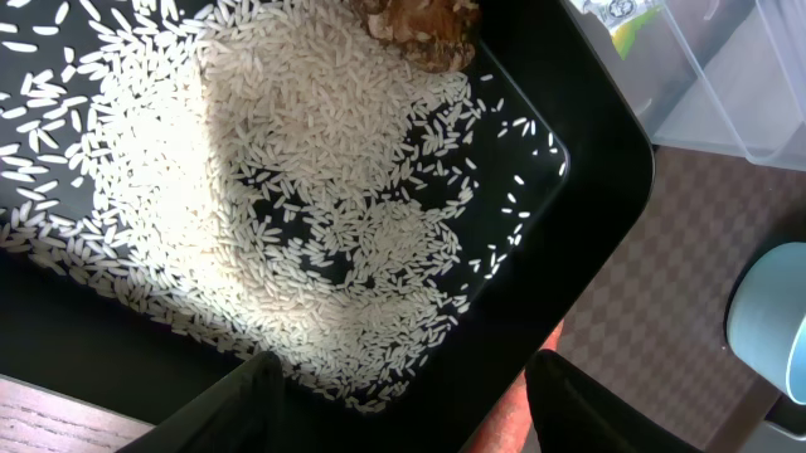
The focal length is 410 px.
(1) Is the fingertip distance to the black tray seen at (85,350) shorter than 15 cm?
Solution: Yes
